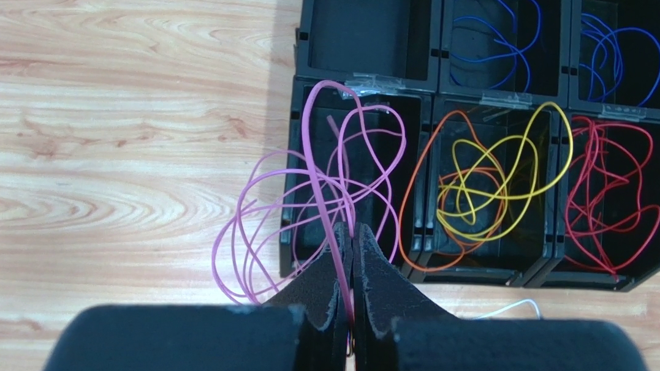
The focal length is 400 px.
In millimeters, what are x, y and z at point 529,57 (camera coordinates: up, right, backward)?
(131, 204, -392)

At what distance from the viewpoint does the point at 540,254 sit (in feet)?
1.13

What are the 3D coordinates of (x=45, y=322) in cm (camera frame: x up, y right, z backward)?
(-13.0, -27.1, -39.3)

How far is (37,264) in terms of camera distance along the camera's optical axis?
1.290ft

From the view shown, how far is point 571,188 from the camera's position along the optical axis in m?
0.40

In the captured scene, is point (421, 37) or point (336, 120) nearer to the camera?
point (421, 37)

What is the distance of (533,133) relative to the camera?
0.37 m

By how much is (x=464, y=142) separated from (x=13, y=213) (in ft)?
1.46

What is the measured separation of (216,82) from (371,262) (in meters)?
0.35

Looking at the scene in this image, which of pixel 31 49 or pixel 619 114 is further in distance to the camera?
pixel 31 49

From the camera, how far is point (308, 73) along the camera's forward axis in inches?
12.81

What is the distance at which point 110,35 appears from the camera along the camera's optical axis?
0.40m

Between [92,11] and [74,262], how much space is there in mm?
245

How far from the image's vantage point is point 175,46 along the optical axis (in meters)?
0.40

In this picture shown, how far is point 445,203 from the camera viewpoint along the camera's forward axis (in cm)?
41.1

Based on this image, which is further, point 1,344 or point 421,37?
point 1,344

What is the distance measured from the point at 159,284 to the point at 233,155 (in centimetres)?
14.7

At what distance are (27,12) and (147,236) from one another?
9.57 inches

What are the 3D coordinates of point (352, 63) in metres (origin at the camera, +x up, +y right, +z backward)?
(0.127, 0.023, -0.413)

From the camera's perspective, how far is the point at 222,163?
1.328ft

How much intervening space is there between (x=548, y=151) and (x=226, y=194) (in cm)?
30.8
